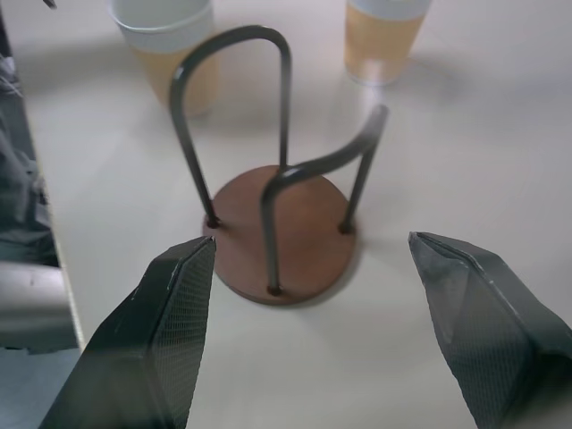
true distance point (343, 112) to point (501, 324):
27.4 cm
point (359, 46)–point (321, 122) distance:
7.4 cm
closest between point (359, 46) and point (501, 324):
point (501, 324)
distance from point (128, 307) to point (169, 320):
0.8 cm
